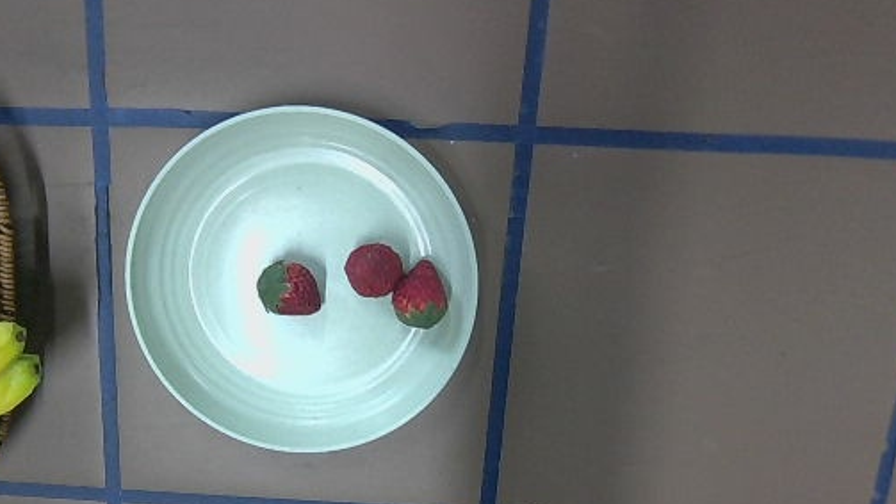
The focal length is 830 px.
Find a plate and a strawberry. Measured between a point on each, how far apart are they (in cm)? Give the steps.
Plate: pixel (305, 184), depth ≈ 46.3 cm
Strawberry: pixel (285, 285), depth ≈ 45.2 cm
Offset in the image plane ≈ 5.8 cm
Depth offset = 46.3 − 45.2 = 1.1 cm
Distance = √(offset in the image plane² + depth offset²) = √(5.8² + 1.1²) = 5.9 cm
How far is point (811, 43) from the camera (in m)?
0.43
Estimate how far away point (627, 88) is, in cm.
44.6
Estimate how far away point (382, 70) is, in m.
0.45
